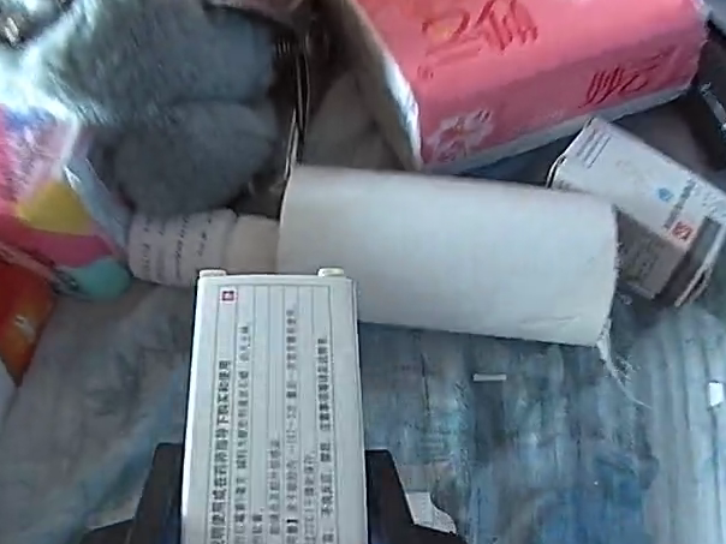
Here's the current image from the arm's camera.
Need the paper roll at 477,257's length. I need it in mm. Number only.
96
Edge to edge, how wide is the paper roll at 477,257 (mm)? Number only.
44
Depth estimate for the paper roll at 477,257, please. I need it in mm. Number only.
201
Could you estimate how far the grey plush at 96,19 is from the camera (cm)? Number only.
18.0
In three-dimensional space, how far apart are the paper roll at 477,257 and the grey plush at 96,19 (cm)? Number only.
12.2
